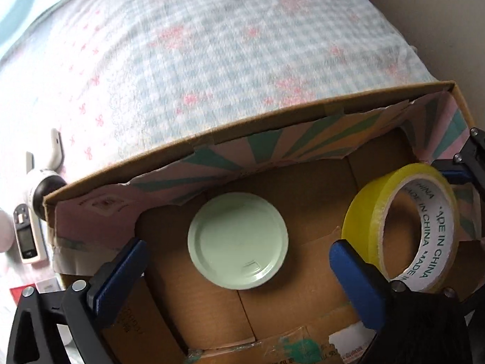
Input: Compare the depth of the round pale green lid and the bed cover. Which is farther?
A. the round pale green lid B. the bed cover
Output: B. the bed cover
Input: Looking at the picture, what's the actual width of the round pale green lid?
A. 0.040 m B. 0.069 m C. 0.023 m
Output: B. 0.069 m
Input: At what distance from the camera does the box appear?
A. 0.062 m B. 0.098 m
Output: B. 0.098 m
